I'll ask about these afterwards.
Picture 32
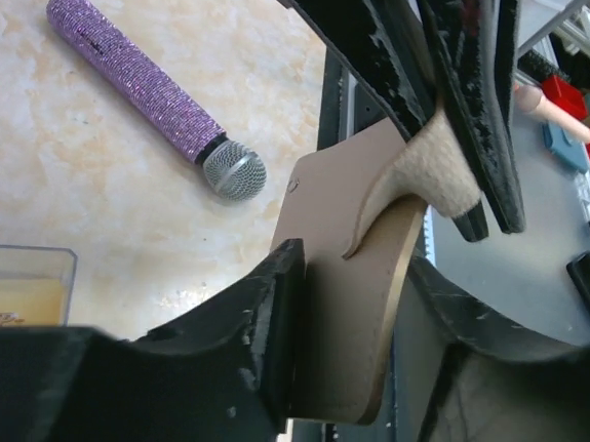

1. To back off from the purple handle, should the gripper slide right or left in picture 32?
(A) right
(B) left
(A) right
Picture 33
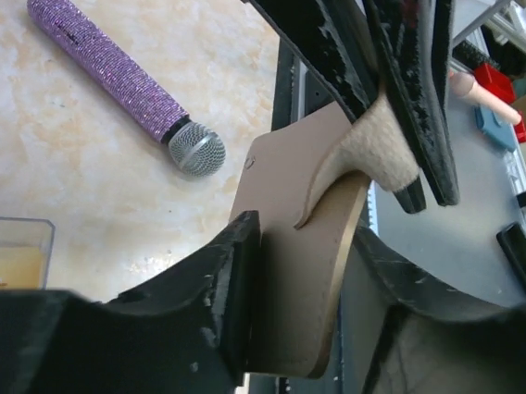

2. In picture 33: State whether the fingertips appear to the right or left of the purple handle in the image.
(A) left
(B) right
(B) right
